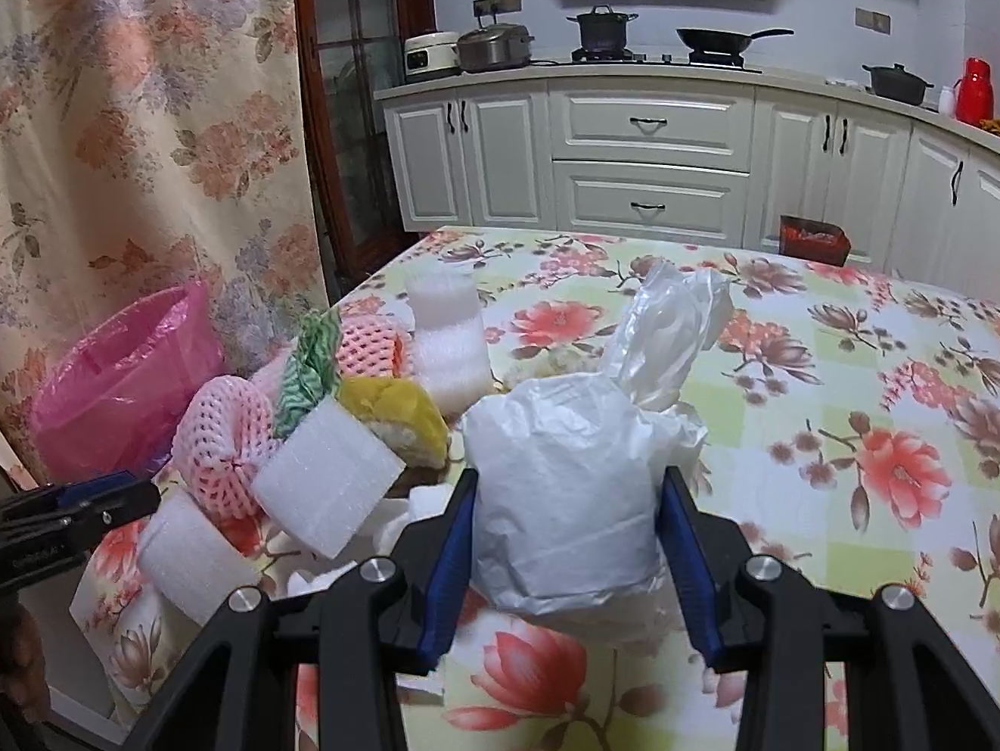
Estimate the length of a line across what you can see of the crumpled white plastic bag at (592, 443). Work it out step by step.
Real size ≈ 6.3 cm
Endpoints: (464, 421), (695, 462)
Size in the image = √((695 - 464)² + (462 - 421)²) = 235 px
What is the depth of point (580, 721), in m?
0.152
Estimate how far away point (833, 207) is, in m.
1.400
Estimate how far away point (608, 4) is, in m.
1.603
